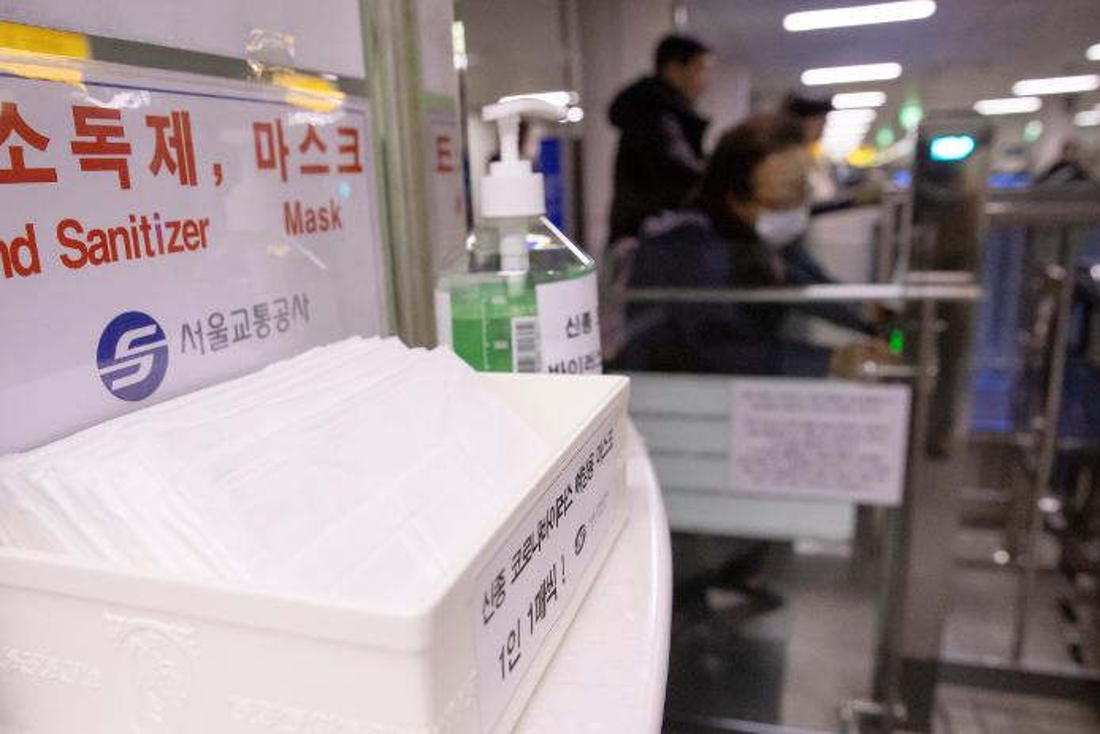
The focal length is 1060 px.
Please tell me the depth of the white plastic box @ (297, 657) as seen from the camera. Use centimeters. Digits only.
41.6
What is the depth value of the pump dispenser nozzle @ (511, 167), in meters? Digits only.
0.696
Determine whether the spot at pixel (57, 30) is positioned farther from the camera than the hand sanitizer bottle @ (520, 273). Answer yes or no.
No
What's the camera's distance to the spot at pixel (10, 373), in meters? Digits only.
0.522
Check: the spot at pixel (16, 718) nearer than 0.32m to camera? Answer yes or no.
No
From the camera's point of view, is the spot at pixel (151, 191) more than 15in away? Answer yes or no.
Yes
